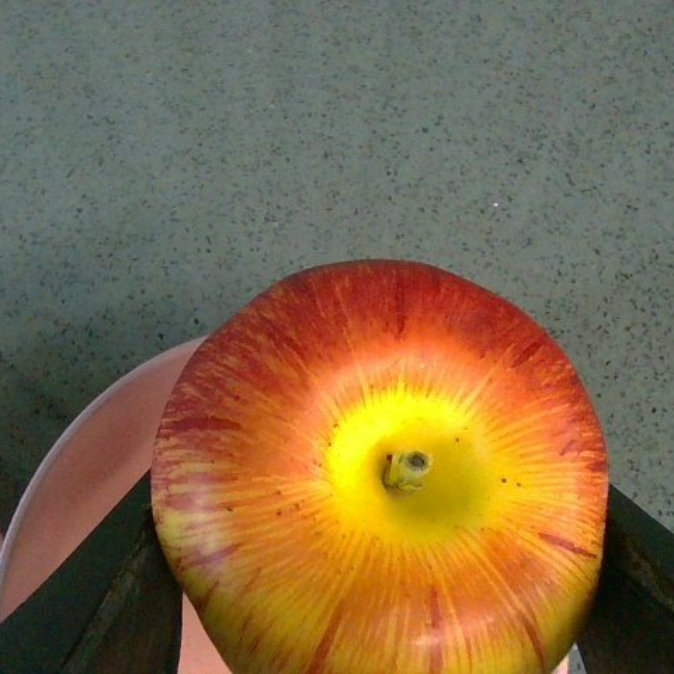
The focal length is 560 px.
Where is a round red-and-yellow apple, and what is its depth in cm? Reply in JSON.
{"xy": [382, 480], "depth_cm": 7.5}
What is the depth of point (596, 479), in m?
0.075
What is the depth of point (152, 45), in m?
0.278
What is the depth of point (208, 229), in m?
0.234
